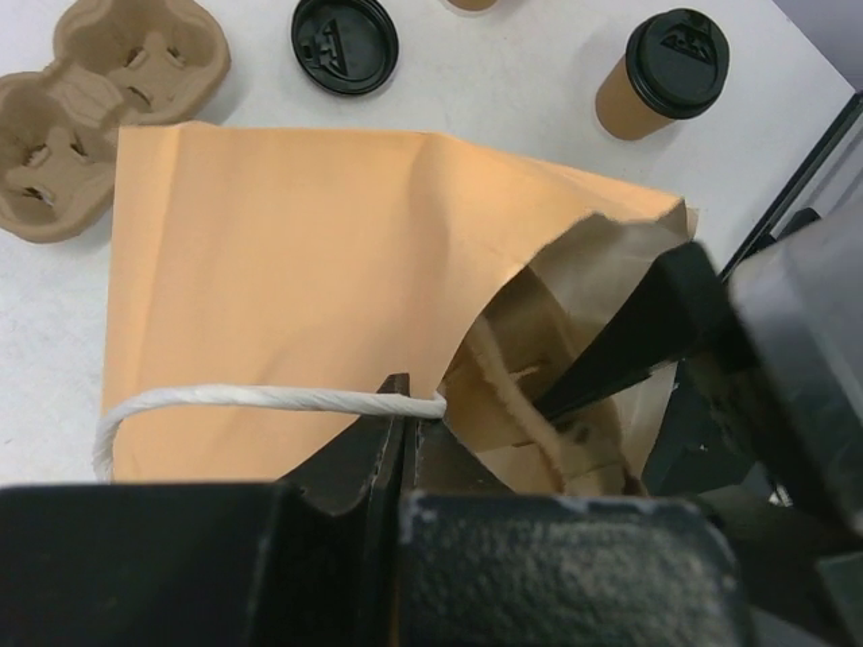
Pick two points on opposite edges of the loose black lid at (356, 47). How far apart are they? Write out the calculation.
Actual span: about 9.0 cm
Edges: (293, 47), (398, 47)
Span in pixels = 398 - 293 = 105 px
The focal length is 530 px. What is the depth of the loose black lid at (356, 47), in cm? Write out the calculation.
Distance = focal length * actual span / span in pixels = 530 * 9.0 / 105 = 45.4 cm
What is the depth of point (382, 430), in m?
0.102
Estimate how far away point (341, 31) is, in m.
0.458
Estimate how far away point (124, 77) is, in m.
0.414
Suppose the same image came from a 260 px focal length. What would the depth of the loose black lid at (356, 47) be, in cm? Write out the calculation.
Distance = focal length * actual span / span in pixels = 260 * 9.0 / 105 = 22.3 cm
